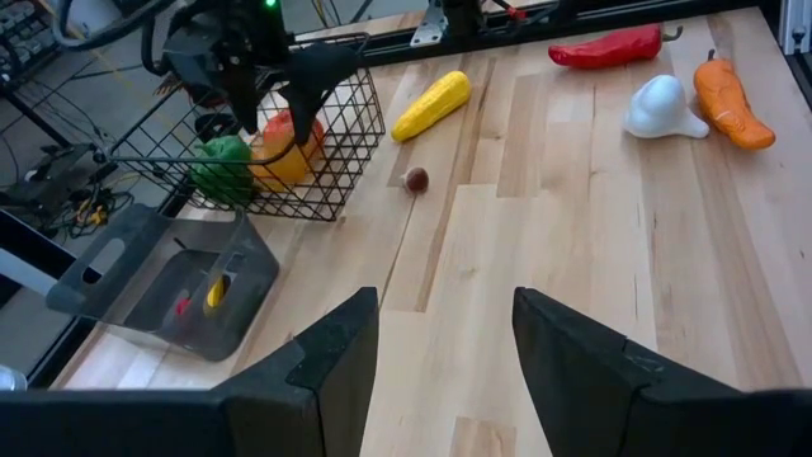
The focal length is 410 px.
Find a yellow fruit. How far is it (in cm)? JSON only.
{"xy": [447, 95], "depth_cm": 51.6}
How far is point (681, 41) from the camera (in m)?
0.486
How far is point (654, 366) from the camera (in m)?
0.065
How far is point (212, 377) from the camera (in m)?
0.387
